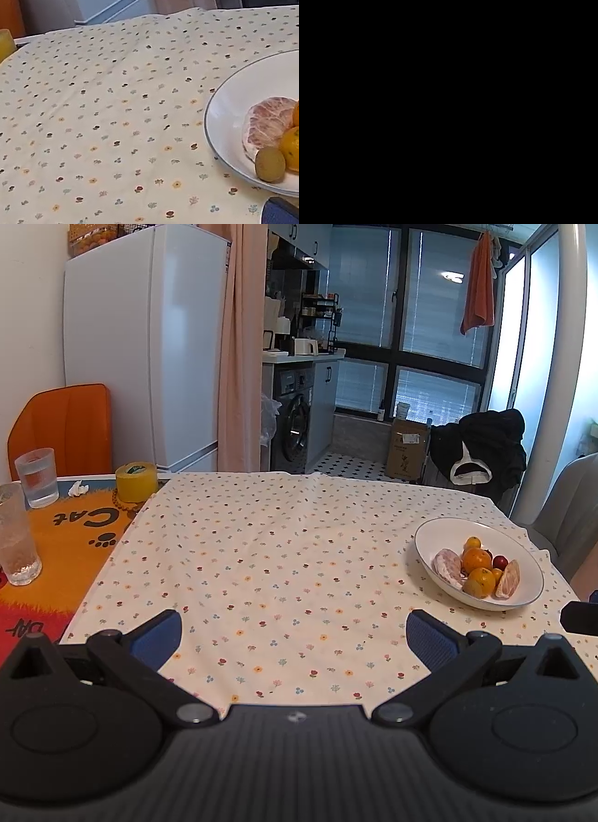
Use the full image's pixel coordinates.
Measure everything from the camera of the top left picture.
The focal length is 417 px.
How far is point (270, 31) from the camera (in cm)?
55.0
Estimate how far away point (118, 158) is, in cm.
41.9
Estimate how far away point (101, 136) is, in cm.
45.8
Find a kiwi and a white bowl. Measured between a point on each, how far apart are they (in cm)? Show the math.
Kiwi: at (271, 164), depth: about 30.6 cm
White bowl: at (232, 94), depth: about 39.9 cm
Offset across the image: about 5.6 cm
Depth offset = 39.9 - 30.6 = 9.3 cm
Distance = sqrt(offset across the image^2 + depth offset^2) = sqrt(5.6^2 + 9.3^2) = 10.9 cm
